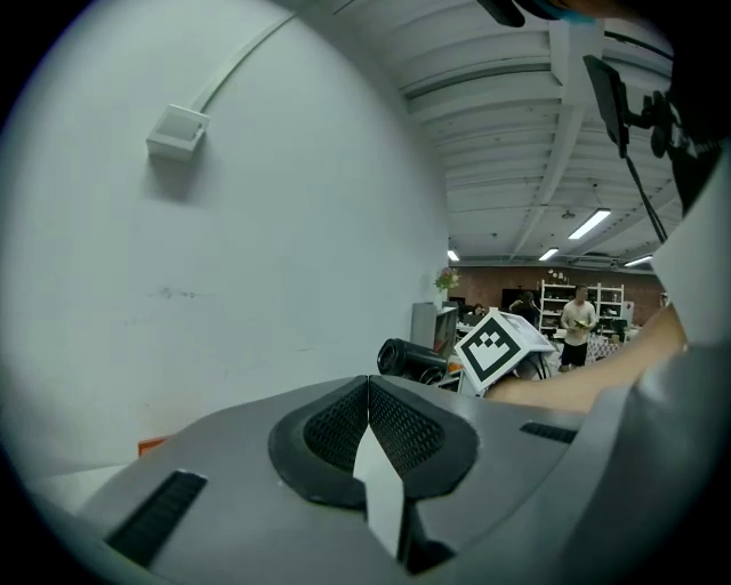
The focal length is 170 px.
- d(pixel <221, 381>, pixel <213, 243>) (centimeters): 25.2
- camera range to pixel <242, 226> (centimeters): 27.5
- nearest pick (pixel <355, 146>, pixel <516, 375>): pixel <516, 375>
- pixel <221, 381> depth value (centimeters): 24.6
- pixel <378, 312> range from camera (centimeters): 67.0
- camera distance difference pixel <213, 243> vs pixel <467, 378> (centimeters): 7.8
